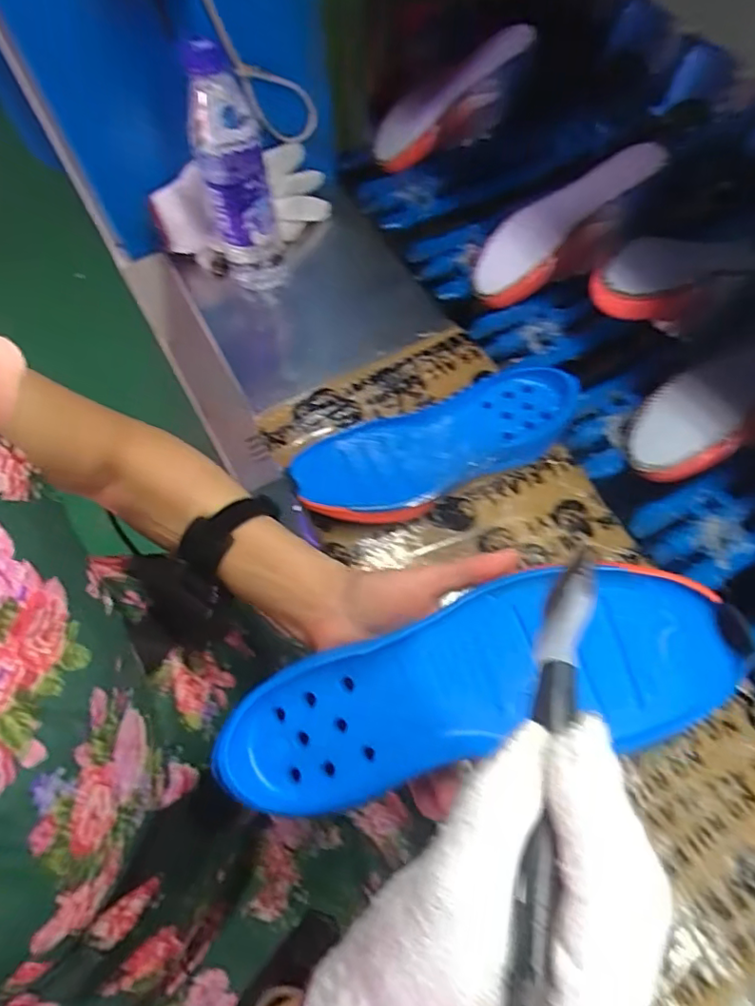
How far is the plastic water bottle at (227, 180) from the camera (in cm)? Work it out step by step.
Opposite edges: (205, 39), (255, 290)
Physical size ≈ 25.3 cm
Size in pixels = √((255 − 205)² + (290 − 39)²) = 256 px
Focal length ≈ 570 px
Distance from the camera = focal length × physical size / size in pixels = 570 × 25.3 / 256 = 56.3 cm
